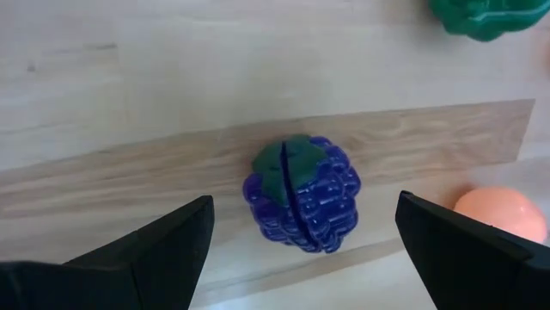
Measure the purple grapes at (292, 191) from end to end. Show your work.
Physical size ≈ 4.6 cm
Edges: (243, 188), (355, 197)
Size in pixels = √((355 − 243)² + (197 − 188)²) = 112 px
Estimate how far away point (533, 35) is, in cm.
16.7
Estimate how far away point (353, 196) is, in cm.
11.2
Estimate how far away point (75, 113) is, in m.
0.110
